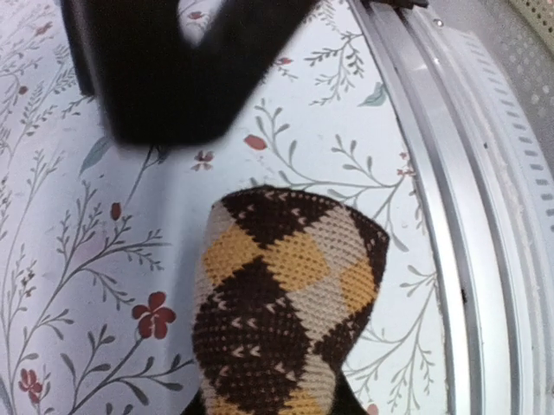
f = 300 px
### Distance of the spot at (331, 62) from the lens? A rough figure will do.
Roughly 16 centimetres.

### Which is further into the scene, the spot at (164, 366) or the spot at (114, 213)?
The spot at (114, 213) is further.

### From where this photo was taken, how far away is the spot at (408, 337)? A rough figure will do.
The camera is 11 centimetres from the spot at (408, 337).

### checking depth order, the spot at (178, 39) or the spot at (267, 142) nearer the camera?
Looks like the spot at (178, 39).

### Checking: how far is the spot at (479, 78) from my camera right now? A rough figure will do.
Roughly 17 centimetres.

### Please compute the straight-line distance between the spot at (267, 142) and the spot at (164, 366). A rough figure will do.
Somewhere around 11 centimetres.

